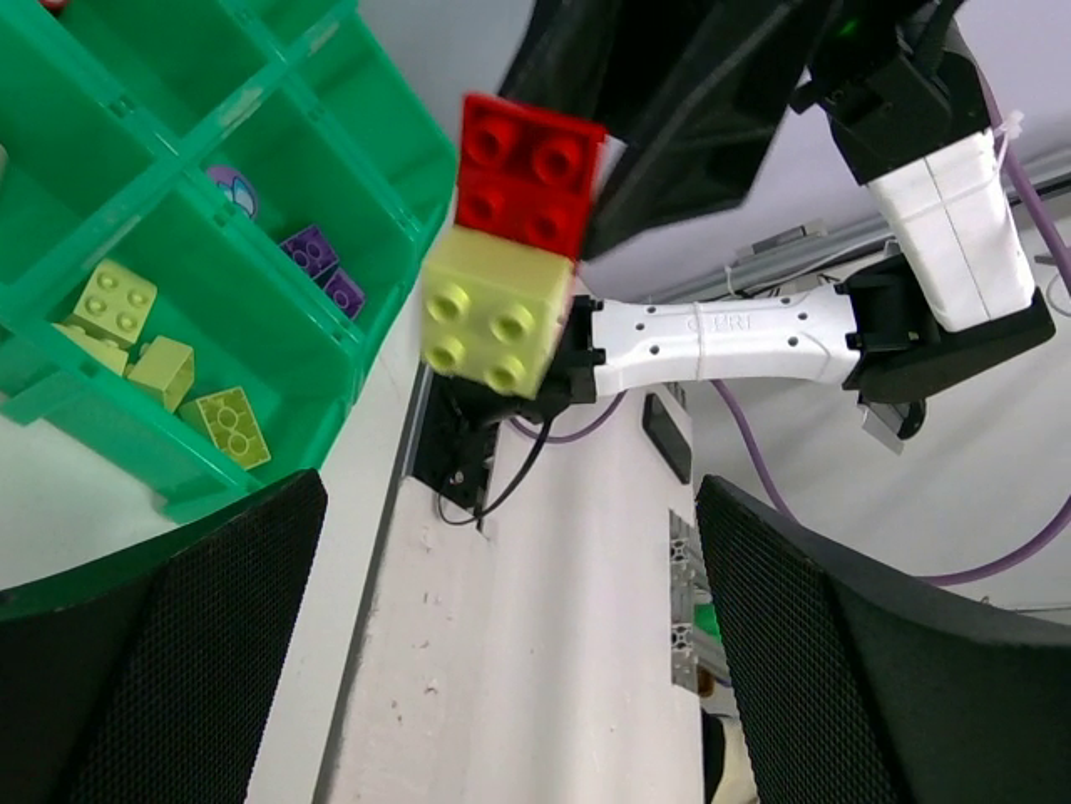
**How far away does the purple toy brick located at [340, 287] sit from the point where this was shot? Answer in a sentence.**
It's about 48 centimeters away.

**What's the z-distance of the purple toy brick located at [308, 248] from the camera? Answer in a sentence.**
Its depth is about 46 centimeters.

